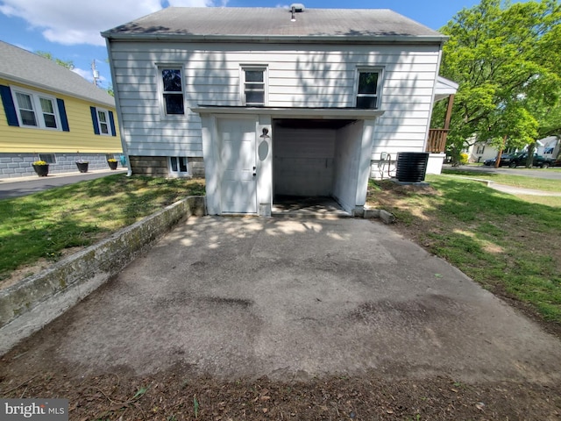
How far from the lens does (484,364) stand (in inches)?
71.2

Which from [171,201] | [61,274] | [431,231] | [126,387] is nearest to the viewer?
[126,387]

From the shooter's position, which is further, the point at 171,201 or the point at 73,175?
the point at 73,175

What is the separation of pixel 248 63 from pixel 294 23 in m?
2.94

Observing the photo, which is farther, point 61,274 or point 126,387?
point 61,274

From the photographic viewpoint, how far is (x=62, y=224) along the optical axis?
3.87 meters

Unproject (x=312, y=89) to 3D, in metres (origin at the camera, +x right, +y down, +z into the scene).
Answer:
(1.10, -4.19, 8.09)

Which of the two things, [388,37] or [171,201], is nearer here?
[171,201]

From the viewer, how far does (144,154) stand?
327 inches

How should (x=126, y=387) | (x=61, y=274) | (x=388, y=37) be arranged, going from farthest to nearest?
(x=388, y=37) → (x=61, y=274) → (x=126, y=387)

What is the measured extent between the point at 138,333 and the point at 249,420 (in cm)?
127

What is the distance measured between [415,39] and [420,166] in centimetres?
411

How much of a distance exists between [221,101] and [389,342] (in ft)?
27.3

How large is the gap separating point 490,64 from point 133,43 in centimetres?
1929

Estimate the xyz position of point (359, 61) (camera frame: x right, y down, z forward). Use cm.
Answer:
(266, -499, 788)

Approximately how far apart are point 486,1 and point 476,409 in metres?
24.3

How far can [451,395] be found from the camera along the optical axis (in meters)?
1.56

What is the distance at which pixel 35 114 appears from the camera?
1079 cm

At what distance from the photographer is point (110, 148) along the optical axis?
1533 cm

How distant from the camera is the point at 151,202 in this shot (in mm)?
5480

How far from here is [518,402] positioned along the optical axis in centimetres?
153

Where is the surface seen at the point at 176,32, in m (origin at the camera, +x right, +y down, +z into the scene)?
(-3.42, -5.87, 7.71)

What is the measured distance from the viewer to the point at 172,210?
462 centimetres
